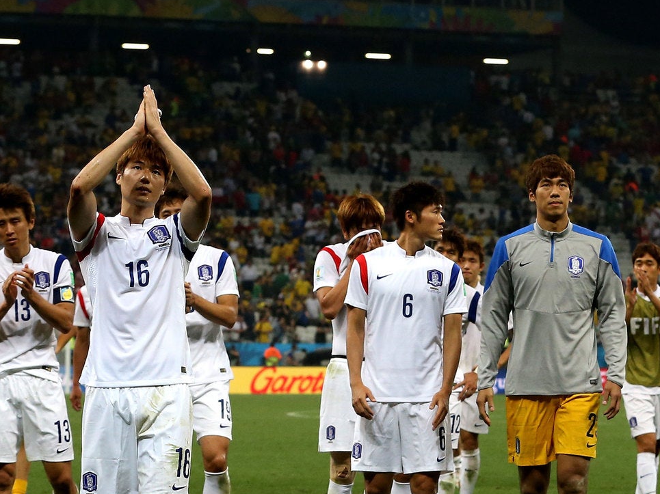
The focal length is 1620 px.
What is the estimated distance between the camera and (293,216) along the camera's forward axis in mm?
48548

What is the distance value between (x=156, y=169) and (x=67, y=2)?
140 feet

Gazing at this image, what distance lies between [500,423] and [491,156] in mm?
23092

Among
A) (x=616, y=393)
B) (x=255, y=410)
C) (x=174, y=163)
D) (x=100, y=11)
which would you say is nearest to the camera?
(x=174, y=163)

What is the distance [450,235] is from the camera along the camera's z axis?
13.0 meters

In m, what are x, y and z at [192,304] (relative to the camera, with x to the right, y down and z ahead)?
(-0.85, 0.36, 10.11)

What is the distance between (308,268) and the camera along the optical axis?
1812 inches

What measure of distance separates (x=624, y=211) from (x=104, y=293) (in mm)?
44308

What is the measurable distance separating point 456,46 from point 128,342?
49211 millimetres

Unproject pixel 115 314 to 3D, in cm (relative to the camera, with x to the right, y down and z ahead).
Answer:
(-107, 34, 811)

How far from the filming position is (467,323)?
515 inches

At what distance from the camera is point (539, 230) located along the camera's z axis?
1013 cm

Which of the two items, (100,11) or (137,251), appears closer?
(137,251)

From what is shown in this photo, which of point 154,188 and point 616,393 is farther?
point 616,393

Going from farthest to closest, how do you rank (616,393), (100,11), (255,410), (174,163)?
(100,11) > (255,410) > (616,393) > (174,163)

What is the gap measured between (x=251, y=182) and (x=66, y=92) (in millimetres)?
6557

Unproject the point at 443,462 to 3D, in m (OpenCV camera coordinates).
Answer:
(0.71, 1.35, 10.13)

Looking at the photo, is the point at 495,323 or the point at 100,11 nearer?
the point at 495,323

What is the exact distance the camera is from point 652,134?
183ft

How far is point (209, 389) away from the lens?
11.4 meters

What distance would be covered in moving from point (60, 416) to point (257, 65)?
150 feet

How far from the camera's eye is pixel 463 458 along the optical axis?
15.0 meters

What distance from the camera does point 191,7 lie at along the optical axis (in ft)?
168
